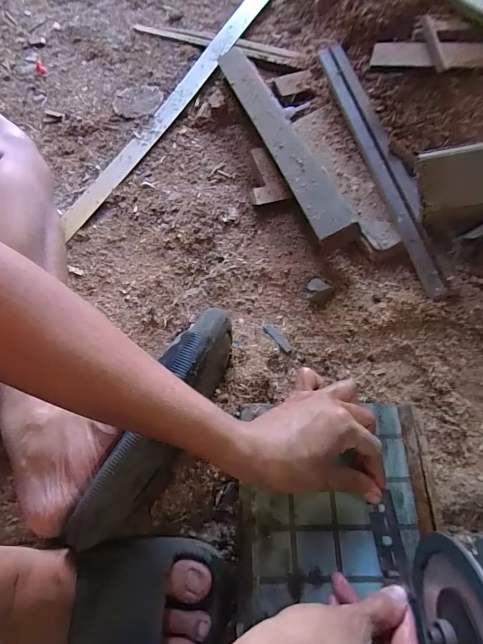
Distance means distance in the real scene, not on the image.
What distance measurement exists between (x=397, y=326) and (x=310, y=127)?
353mm

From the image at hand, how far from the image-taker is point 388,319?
0.471m

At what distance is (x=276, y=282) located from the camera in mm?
525

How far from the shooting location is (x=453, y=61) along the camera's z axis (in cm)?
50.6

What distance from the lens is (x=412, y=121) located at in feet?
1.747

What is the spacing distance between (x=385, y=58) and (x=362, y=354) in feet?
1.407

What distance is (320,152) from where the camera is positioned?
1.925 ft

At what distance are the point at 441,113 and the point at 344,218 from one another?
0.223 metres

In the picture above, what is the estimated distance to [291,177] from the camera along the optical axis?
52.9 centimetres

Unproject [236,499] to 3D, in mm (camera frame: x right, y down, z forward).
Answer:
(-5, 190, 406)

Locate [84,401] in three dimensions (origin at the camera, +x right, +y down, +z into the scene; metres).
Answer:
(-0.120, 0.061, 0.288)

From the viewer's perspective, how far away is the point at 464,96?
19.96 inches

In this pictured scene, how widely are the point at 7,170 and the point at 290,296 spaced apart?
0.375 m

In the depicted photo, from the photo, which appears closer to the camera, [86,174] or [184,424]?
[184,424]

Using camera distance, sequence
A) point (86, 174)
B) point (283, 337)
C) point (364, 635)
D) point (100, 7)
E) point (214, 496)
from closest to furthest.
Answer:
point (364, 635) → point (214, 496) → point (283, 337) → point (86, 174) → point (100, 7)

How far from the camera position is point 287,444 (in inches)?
12.29

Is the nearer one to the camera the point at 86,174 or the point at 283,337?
the point at 283,337

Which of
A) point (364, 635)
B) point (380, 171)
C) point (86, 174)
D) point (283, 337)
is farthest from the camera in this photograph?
point (86, 174)

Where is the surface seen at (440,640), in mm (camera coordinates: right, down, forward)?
(133, 212, 252)

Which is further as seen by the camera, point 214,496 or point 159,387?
point 214,496

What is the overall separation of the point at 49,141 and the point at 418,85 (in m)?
0.612

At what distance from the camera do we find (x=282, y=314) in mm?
505

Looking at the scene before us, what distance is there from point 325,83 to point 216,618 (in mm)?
742
